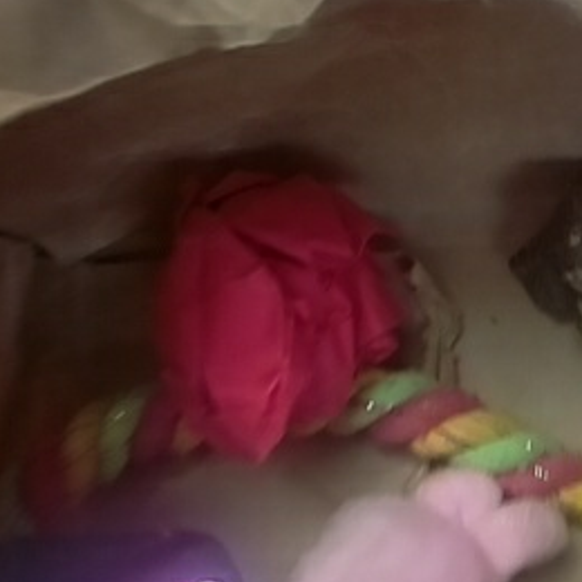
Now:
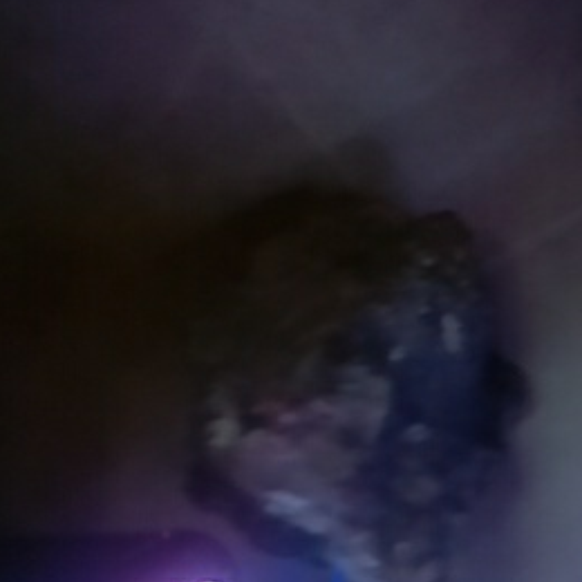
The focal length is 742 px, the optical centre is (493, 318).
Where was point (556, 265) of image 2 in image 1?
out of view
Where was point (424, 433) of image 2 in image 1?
out of view
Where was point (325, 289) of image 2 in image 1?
out of view
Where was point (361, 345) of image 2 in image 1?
out of view
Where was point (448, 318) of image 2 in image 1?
out of view
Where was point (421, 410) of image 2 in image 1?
out of view
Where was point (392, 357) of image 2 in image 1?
out of view
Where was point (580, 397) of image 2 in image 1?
out of view
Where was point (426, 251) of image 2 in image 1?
out of view
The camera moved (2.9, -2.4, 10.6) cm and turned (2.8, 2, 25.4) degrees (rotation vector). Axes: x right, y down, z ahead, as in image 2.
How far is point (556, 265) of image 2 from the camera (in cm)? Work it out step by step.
Match in image 1: out of view, so can't triangulate
Depth by eye ≈ 9.1 cm
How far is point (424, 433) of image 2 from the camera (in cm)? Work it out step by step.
Match in image 1: out of view, so can't triangulate
Depth by eye ≈ 6.9 cm
